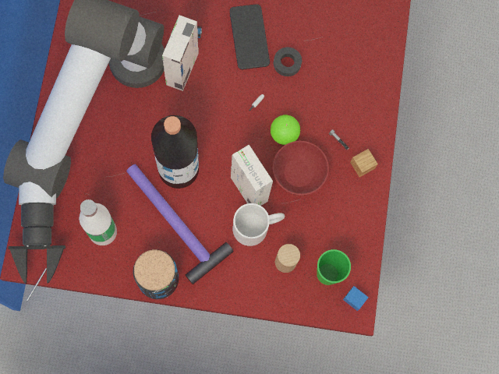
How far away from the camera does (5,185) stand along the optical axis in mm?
2163

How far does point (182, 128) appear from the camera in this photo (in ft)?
5.545

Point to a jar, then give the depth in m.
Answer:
(156,274), 1.776 m

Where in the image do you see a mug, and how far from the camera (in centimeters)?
(253, 224), 193.6 centimeters

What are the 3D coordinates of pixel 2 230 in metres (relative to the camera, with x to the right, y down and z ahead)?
(-0.597, 0.105, 2.197)

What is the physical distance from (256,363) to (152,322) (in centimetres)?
30.8

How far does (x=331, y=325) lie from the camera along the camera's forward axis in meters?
1.894

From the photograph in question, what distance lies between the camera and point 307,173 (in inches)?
77.48

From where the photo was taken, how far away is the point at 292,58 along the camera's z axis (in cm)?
203.3

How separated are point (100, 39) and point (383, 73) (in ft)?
2.347

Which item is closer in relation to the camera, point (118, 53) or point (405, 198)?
point (118, 53)

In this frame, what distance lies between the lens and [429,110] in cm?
269.8

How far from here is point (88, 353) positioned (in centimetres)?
248.8

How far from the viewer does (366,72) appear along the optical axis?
6.676 ft

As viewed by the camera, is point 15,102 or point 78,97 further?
point 15,102

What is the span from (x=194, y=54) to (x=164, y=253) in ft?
1.528

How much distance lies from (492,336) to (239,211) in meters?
1.029

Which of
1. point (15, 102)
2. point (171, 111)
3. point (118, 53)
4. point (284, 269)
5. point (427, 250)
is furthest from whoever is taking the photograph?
point (427, 250)

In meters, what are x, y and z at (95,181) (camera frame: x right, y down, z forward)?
(-0.331, -0.013, 1.950)
